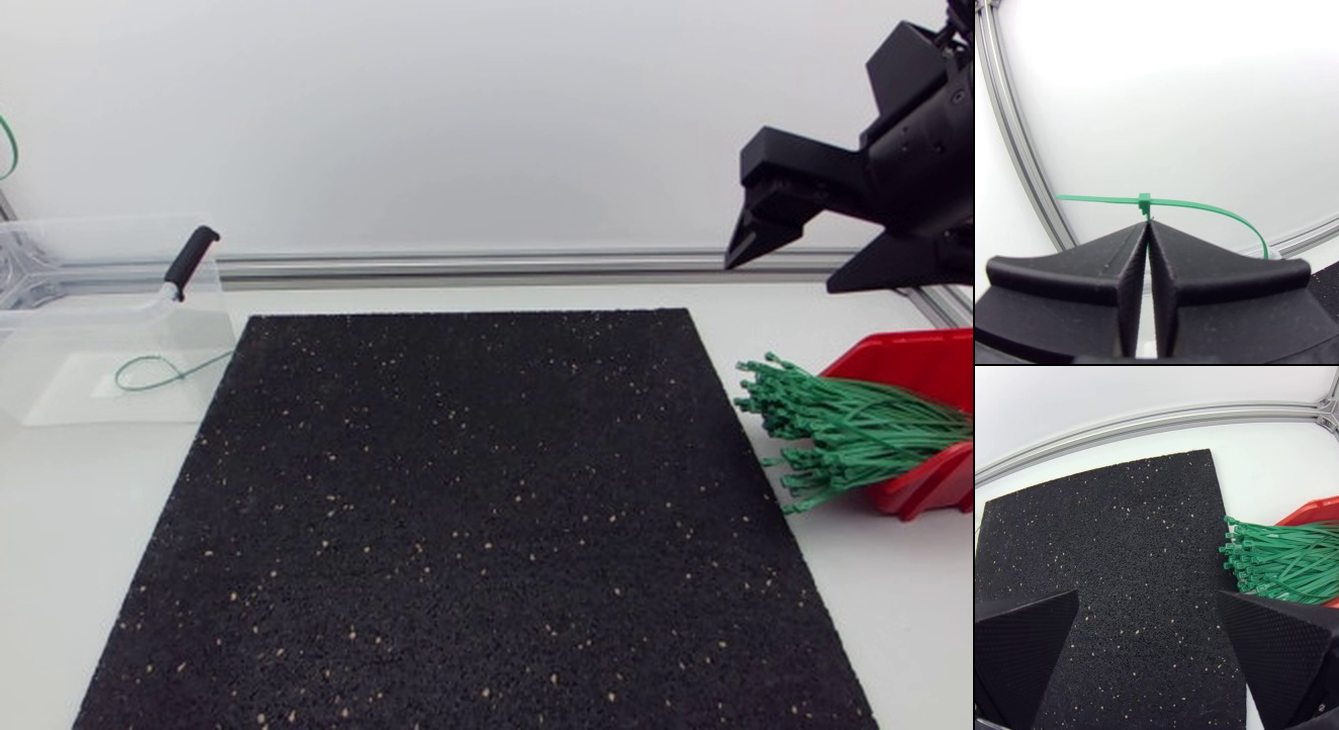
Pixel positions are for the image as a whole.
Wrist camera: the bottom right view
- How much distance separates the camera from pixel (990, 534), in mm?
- 468 mm or so.
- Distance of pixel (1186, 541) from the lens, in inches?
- The camera is 14.9 in from pixel (1186, 541).
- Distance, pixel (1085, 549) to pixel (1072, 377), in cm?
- Close to 34.8 cm.
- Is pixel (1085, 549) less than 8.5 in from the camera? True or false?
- False
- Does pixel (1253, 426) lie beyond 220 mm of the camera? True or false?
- True
